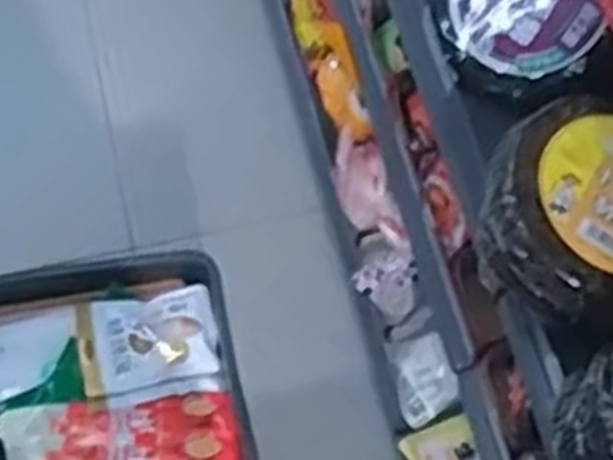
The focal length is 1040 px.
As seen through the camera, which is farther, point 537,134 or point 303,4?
point 303,4

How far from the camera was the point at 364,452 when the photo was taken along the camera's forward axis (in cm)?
157.6

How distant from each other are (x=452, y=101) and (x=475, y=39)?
0.07m

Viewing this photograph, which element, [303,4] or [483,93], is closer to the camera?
[483,93]

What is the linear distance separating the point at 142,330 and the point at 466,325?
386 mm

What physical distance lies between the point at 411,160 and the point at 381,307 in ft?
0.84

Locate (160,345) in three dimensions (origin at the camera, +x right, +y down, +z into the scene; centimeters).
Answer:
(-16.3, 12.9, 115.3)

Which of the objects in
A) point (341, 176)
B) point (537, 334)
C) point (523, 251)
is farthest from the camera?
point (341, 176)

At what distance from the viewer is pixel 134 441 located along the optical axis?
3.532 ft

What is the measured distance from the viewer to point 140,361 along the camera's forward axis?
1.15 m

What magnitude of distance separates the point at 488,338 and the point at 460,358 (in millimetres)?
59

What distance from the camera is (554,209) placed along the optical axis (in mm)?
886

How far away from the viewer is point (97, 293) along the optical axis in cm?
118.1

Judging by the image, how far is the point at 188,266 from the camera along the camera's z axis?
118.8cm

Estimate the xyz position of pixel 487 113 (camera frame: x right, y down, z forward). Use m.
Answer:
(0.188, -0.121, 1.089)

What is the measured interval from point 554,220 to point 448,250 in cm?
40.5

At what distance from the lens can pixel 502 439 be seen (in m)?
1.22

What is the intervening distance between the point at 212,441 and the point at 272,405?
560mm

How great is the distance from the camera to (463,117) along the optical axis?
110.3 cm

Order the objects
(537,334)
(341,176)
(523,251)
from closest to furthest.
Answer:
(523,251)
(537,334)
(341,176)

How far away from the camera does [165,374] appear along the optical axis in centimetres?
114.2

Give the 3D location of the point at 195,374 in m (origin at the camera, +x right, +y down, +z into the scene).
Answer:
(-0.124, 0.161, 1.149)

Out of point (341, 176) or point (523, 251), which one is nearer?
point (523, 251)
